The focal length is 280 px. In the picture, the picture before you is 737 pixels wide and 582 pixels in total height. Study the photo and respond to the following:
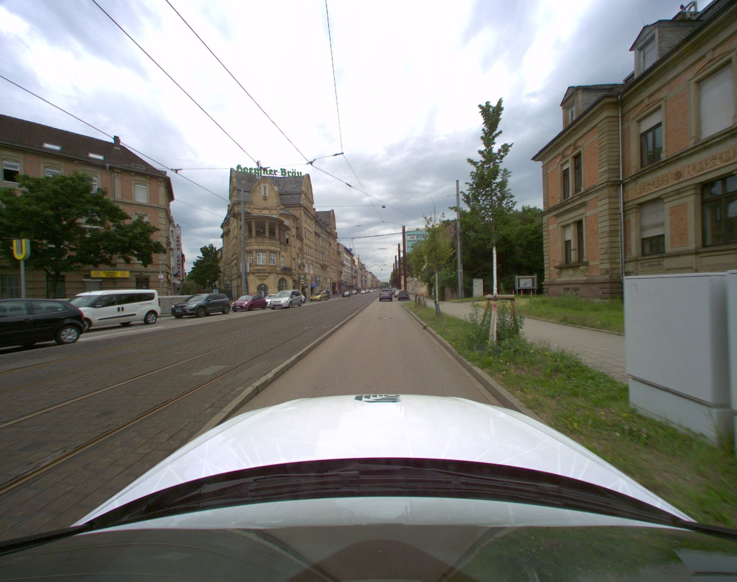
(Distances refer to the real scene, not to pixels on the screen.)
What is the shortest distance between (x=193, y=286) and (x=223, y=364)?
1416 inches

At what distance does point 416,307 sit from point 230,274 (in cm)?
5460

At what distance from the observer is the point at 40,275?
27.9m

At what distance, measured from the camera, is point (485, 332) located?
6268 millimetres

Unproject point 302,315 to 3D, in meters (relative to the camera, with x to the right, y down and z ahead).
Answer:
(-4.07, 1.46, 17.16)

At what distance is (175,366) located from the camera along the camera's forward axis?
18.6ft

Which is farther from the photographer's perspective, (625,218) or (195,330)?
(625,218)

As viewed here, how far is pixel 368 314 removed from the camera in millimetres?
18316

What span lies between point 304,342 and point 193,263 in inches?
2616

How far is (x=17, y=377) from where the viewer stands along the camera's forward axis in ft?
16.8

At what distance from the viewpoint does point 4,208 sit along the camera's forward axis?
21590mm

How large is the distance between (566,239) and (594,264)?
346 centimetres

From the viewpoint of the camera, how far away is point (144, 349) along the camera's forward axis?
25.1ft

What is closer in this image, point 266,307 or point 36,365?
point 36,365

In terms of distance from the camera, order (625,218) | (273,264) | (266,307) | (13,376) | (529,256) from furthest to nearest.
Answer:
(273,264) > (529,256) > (266,307) > (625,218) > (13,376)

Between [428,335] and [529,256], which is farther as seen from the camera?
[529,256]

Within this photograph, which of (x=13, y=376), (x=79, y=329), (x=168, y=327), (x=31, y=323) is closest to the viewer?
(x=13, y=376)

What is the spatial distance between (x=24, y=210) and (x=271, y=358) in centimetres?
2734

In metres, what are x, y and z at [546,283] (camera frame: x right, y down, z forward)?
(13.07, -0.52, 20.06)

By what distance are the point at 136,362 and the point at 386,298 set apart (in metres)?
32.3

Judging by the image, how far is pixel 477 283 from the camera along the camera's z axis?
29.5m

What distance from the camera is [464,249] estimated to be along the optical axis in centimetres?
3051

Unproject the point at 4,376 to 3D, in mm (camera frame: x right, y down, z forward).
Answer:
(-6679, 1548, 5233)
